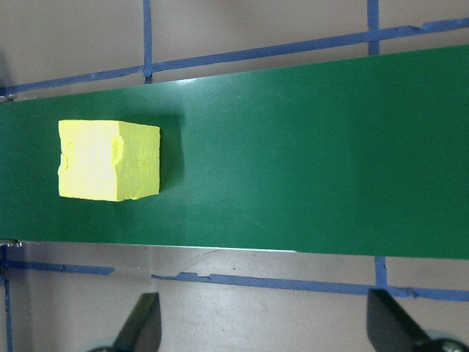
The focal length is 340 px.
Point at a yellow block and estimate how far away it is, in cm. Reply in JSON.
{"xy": [110, 158], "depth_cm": 26.0}
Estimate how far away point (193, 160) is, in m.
0.303
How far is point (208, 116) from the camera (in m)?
0.297
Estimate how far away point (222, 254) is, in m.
0.372
